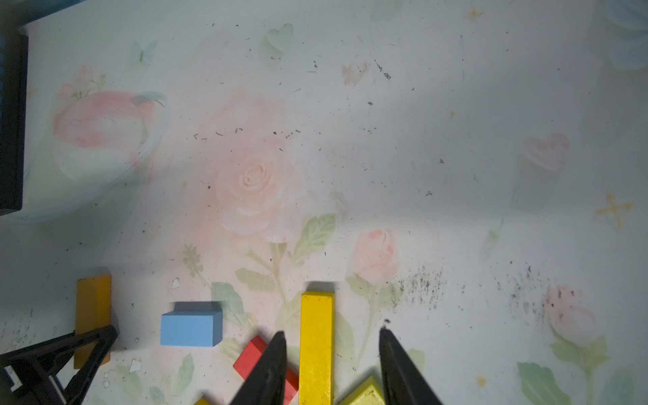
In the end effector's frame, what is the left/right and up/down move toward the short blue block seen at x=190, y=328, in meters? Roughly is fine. To line the gripper up with the short blue block seen at x=190, y=328 in its own frame, it should move 0.14 meters to the left and 0.12 meters down.
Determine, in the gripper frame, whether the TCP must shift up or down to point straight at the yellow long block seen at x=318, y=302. In the tool frame, the vertical direction toward the yellow long block seen at x=318, y=302 is down.
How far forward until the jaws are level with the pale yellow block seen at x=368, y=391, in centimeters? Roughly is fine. The pale yellow block seen at x=368, y=391 is 5 centimeters ahead.
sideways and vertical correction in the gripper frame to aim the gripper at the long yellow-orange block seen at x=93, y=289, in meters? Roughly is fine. The in-plane displacement from the gripper axis to the long yellow-orange block seen at x=93, y=289 amounts to 0.26 meters to the left and 0.10 meters down.
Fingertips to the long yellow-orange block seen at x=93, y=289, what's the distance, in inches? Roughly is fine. Something like 12 inches.
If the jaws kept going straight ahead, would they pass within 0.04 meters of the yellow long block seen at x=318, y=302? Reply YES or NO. NO
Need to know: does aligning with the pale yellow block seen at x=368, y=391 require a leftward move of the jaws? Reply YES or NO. NO
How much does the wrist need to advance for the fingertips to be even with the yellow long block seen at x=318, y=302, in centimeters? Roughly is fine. Something like 9 centimeters.
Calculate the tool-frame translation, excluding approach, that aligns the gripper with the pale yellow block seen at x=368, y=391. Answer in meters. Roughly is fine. The sideways and vertical offset from the gripper's axis to the pale yellow block seen at x=368, y=391 is 0.04 meters to the right and 0.13 meters down.
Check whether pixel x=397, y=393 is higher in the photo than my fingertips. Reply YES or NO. NO.
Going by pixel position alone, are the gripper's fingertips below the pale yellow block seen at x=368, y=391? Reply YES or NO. NO.
